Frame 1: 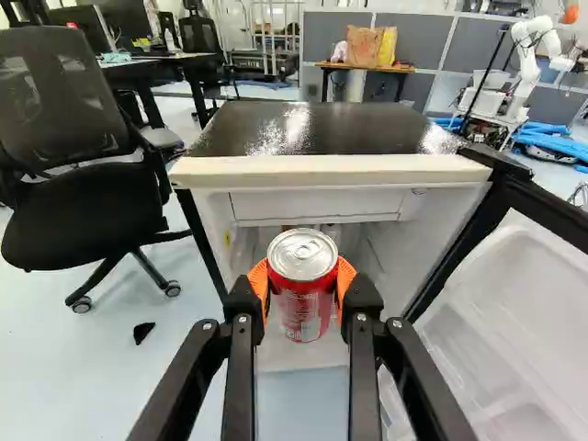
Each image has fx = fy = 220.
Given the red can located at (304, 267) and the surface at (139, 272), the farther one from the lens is the surface at (139, 272).
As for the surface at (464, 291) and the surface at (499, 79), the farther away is the surface at (499, 79).
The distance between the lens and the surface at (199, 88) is 203.1 centimeters.
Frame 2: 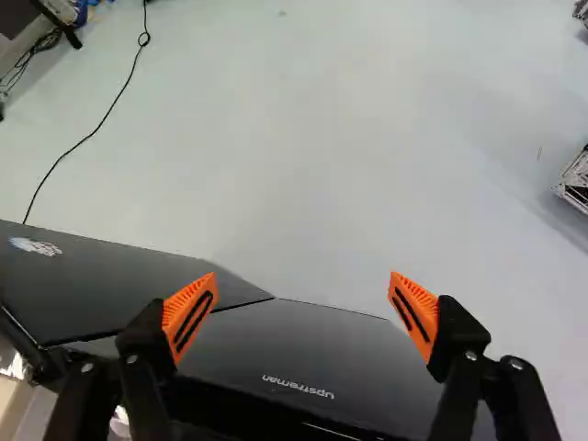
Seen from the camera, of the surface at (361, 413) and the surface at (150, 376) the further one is the surface at (361, 413).
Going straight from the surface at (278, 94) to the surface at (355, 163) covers 63.6 centimeters.
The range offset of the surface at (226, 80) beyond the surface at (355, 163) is 27.9 centimeters.
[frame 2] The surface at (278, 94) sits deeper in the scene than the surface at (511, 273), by 41.3 centimeters.
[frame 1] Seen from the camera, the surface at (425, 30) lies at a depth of 230.5 centimeters.
